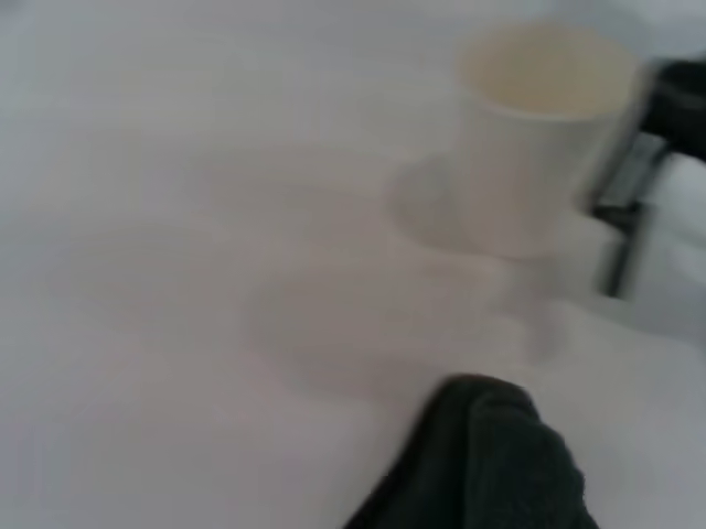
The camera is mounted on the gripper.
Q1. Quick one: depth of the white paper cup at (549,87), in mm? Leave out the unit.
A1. 266

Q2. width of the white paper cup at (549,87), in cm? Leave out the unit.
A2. 6

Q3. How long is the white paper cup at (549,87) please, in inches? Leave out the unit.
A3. 4

